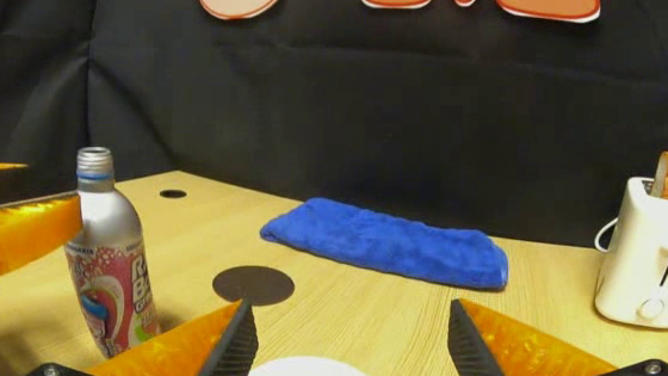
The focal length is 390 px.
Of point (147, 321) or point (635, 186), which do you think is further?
point (635, 186)

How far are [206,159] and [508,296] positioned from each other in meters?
0.724

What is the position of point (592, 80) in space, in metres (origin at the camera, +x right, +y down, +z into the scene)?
(0.378, -0.166, 0.440)

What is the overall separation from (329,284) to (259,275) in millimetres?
94

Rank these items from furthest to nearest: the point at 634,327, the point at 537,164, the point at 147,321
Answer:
the point at 537,164, the point at 634,327, the point at 147,321

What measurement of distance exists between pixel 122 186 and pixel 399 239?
0.634m

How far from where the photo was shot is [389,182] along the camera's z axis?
2.214 ft

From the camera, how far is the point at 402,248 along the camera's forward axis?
0.554 metres

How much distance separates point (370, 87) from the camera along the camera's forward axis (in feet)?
2.061

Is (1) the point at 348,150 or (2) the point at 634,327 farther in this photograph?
(1) the point at 348,150

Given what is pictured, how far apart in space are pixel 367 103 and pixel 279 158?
0.234m

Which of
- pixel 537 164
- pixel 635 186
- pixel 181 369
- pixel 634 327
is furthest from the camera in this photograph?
pixel 537 164

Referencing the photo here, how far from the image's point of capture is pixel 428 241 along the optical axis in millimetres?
574

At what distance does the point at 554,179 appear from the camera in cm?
53.3

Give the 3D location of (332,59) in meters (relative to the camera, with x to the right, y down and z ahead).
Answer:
(-0.005, -0.259, 0.642)

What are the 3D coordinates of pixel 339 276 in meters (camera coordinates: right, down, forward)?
(0.007, 0.138, 0.510)

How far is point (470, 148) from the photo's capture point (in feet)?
1.917

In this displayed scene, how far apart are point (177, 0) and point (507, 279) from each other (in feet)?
3.183

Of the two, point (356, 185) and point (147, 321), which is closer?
point (147, 321)

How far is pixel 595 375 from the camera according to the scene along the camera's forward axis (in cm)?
8.0

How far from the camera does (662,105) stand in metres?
0.387

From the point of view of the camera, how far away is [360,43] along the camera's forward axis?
60.7 cm

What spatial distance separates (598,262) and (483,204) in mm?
239
